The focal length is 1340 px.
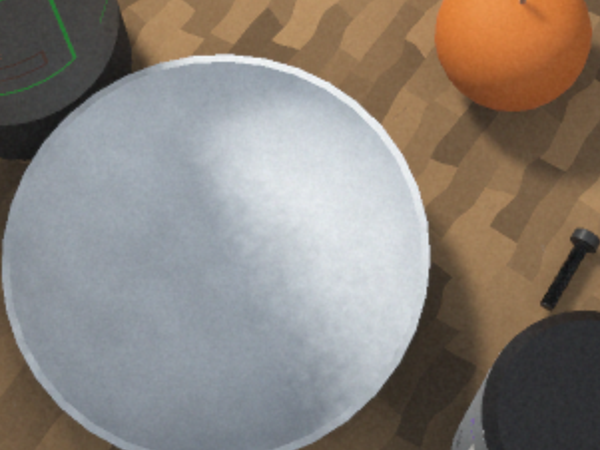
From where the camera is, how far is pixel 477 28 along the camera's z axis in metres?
0.517

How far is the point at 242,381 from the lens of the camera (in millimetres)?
526

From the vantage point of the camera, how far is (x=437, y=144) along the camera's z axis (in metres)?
0.559

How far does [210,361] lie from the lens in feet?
1.734

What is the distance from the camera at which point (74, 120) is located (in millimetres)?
523

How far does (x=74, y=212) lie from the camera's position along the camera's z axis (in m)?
0.536

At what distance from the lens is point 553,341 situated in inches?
16.08

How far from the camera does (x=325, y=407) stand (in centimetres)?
50.2

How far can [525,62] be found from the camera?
0.515 meters
